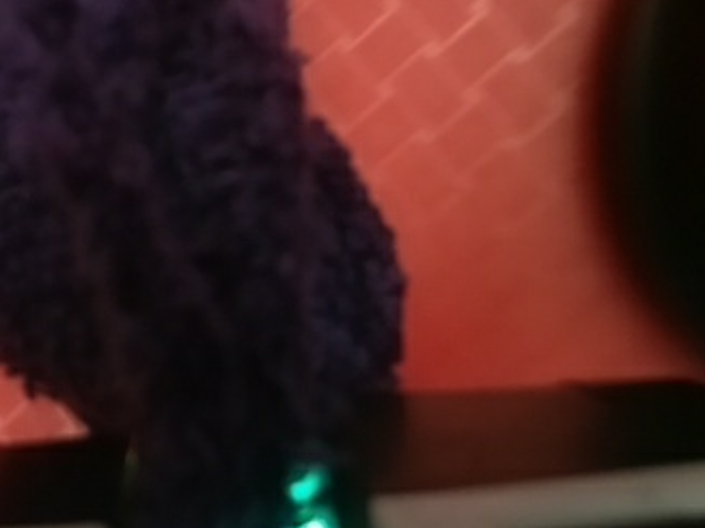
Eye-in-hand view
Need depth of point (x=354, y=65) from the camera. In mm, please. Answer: Approx. 101 mm
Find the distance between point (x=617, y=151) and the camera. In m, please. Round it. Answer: Approx. 0.10 m
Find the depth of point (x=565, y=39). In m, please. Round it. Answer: Approx. 0.10 m
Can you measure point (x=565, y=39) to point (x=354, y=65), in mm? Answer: Approx. 30 mm
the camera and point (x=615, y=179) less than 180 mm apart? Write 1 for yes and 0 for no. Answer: 1
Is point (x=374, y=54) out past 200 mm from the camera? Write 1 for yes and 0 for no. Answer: 0
